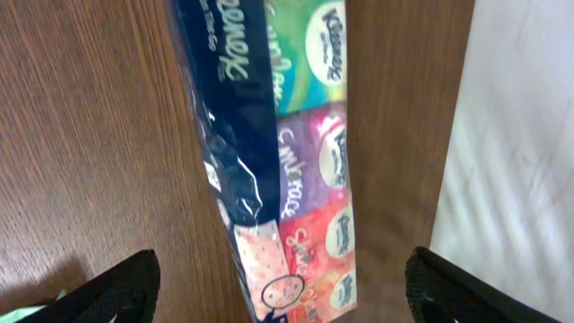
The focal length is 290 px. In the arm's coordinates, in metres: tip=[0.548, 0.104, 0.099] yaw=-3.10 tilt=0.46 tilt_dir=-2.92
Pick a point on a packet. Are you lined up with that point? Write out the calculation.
Packet: pixel (262, 48)
Going straight down, the gripper lands at: (238, 197)
Offset right in the picture ≈ 0.014 m
Offset up in the picture ≈ 0.065 m
Picture right, in the arm's axes = (cos(yaw), sin(yaw)) = (cos(-3.10), sin(-3.10)) = (-0.999, -0.042)
Picture up, in the arm's axes = (-sin(yaw), cos(yaw)) = (0.042, -0.999)
Move = offset right · picture right + offset up · picture up = 0.014 · (-0.999, -0.042) + 0.065 · (0.042, -0.999) = (-0.011, -0.066) m
Goal = tip + move = (0.548, 0.104) + (-0.011, -0.066) = (0.537, 0.038) m
Distance to move = √((-0.011)² + (-0.066)²) = 0.067 m
Lined up (within 0.02 m)? 0.067 ≥ 0.02, so no
